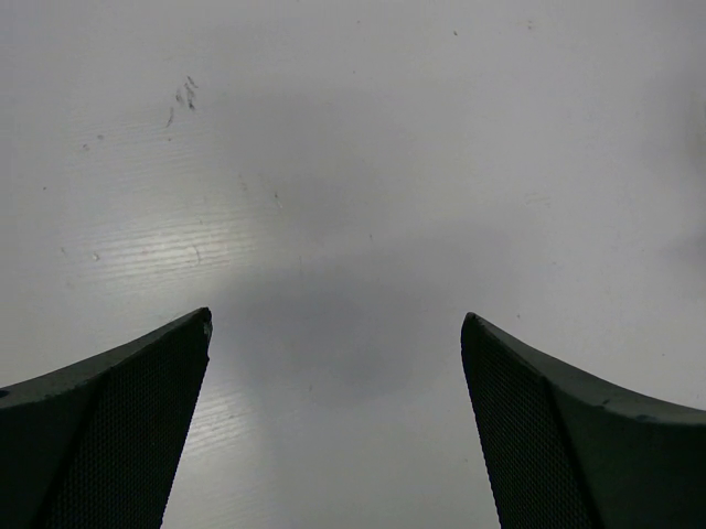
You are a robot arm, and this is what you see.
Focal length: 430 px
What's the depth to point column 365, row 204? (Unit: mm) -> 372 mm.
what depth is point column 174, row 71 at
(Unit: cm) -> 33.2 cm.
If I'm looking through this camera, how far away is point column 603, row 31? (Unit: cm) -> 43.5 cm.
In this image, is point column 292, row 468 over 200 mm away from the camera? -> Yes.
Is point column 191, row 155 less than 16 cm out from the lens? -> No.
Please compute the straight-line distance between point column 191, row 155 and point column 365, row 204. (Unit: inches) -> 5.7 in.
